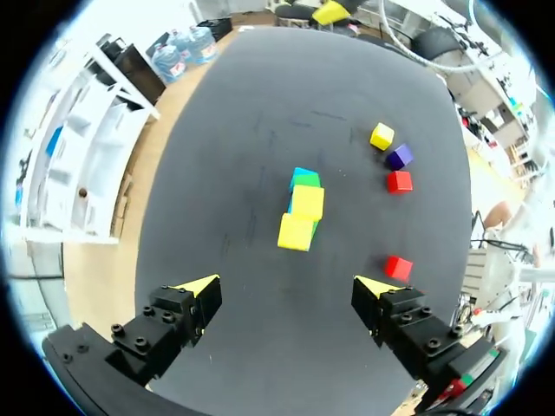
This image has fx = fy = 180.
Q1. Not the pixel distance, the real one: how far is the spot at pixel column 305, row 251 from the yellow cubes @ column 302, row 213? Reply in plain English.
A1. Straight line: 9.8 cm.

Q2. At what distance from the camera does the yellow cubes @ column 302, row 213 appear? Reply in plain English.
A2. Roughly 17.8 cm from the viewpoint.

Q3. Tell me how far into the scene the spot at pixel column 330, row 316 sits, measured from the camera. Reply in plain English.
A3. The camera is 24.2 cm from the spot at pixel column 330, row 316.

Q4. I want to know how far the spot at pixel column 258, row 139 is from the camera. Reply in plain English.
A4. It's 28.4 cm away.

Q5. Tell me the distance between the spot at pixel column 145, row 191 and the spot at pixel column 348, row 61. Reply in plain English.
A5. The distance is about 136.7 cm.

